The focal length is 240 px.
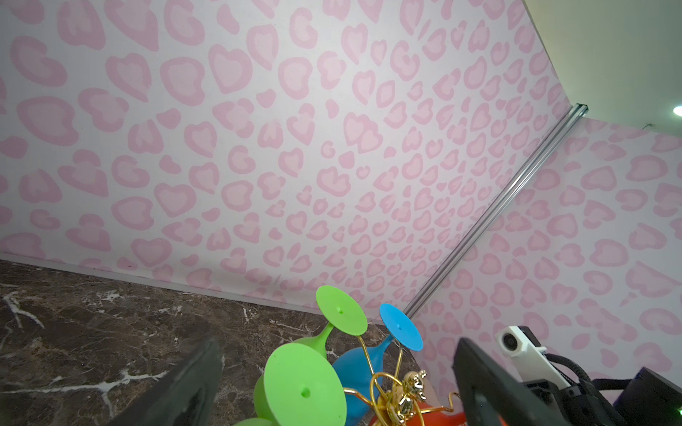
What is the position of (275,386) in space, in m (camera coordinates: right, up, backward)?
(-0.050, -0.122, -0.183)

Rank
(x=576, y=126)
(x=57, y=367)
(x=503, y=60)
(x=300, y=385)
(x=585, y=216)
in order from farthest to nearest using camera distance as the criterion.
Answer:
(x=576, y=126) → (x=585, y=216) → (x=503, y=60) → (x=57, y=367) → (x=300, y=385)

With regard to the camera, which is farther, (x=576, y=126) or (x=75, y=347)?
(x=576, y=126)

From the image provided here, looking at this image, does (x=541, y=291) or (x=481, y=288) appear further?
(x=481, y=288)

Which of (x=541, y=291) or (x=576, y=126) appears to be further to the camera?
(x=576, y=126)

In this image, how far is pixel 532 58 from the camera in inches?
26.65

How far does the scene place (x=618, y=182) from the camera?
70.0 cm

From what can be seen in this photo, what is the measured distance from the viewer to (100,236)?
0.470m

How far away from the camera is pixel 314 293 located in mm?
778

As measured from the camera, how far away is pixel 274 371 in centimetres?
19.3

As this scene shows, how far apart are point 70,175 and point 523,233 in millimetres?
1159

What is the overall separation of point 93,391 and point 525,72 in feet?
3.667

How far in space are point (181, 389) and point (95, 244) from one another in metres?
0.600

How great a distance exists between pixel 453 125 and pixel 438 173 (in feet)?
0.436

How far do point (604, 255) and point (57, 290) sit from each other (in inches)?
48.51

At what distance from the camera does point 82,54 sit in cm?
35.1

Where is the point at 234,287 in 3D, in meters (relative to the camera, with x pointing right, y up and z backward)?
(-0.287, -0.186, -0.650)

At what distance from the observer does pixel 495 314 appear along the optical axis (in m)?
0.815

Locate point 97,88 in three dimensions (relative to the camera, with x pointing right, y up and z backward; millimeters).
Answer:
(-385, 184, -374)

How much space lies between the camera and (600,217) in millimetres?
705

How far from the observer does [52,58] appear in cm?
34.1

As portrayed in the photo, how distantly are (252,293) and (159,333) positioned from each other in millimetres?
248

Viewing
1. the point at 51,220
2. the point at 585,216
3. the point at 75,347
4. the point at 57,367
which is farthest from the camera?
the point at 585,216
